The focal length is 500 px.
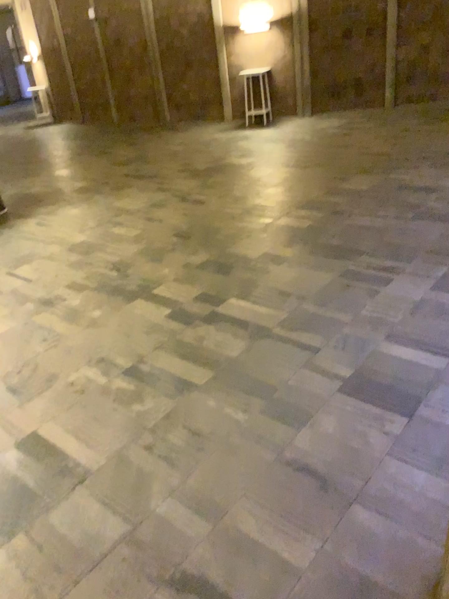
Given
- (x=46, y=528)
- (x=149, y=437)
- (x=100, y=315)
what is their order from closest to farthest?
(x=46, y=528) < (x=149, y=437) < (x=100, y=315)

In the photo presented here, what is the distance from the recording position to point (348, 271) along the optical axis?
4.53 meters

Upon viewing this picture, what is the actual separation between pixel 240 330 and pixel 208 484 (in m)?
1.48

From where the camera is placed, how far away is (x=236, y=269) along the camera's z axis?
4.82 metres

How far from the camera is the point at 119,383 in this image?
338 cm

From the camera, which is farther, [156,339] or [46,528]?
[156,339]

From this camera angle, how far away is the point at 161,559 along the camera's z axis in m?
2.17

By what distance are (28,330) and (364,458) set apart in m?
2.96

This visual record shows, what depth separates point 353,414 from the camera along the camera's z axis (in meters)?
2.85

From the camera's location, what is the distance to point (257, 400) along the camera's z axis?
307 cm

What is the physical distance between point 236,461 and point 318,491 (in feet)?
1.52

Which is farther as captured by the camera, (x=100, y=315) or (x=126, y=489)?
(x=100, y=315)

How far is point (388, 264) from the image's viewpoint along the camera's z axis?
4.57 metres

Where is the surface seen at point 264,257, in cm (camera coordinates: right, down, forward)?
(41, -36, 500)

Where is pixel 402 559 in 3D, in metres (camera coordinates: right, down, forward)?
(0.73, 1.09, 2.04)

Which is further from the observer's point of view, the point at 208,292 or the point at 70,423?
the point at 208,292

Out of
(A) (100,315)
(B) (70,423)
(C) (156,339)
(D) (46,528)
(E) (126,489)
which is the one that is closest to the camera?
(D) (46,528)

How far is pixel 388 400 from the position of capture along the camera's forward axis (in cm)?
292

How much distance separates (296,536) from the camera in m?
2.21

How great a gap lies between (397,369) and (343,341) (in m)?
0.46

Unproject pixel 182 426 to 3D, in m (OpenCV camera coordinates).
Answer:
(-0.24, 0.78, 2.94)

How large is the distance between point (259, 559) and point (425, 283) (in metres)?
2.83

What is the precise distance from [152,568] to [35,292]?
339 cm
